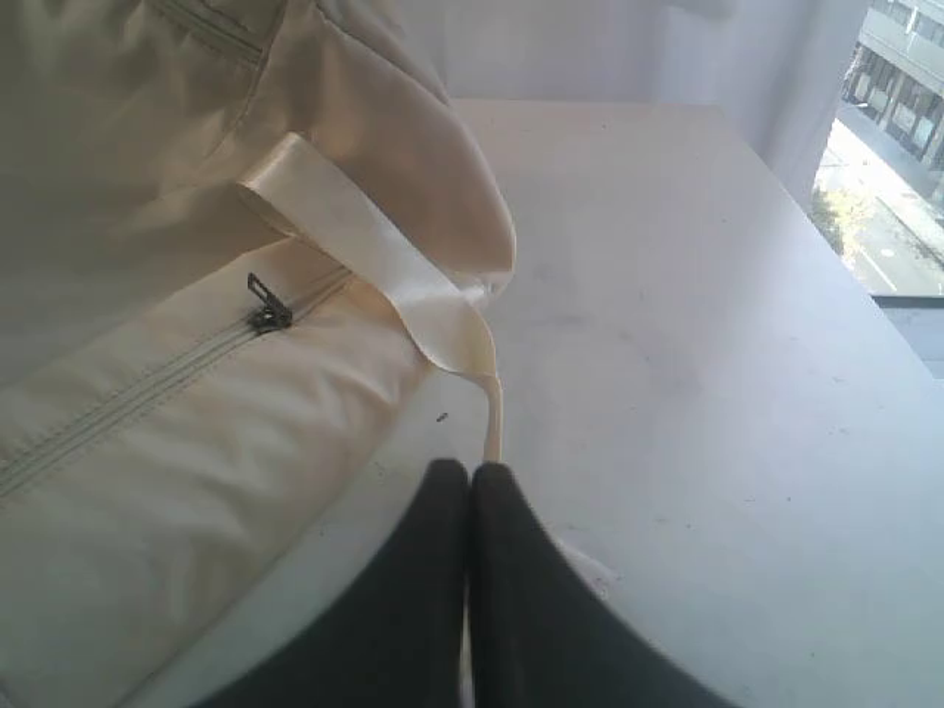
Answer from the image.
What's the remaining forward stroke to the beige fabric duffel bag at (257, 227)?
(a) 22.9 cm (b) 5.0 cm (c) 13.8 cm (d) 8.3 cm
(a)
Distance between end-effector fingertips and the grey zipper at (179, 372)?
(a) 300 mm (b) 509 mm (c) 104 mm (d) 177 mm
(d)
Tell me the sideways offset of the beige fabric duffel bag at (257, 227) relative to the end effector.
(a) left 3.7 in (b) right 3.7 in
(a)
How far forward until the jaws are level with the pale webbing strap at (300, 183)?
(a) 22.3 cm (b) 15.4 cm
(a)
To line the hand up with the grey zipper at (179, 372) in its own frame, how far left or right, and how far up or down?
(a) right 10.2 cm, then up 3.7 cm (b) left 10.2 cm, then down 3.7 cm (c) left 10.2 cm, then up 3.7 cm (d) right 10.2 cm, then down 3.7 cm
(b)
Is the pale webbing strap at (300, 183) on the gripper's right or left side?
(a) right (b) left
(b)
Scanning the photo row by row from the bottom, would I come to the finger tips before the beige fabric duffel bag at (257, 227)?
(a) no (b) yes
(b)
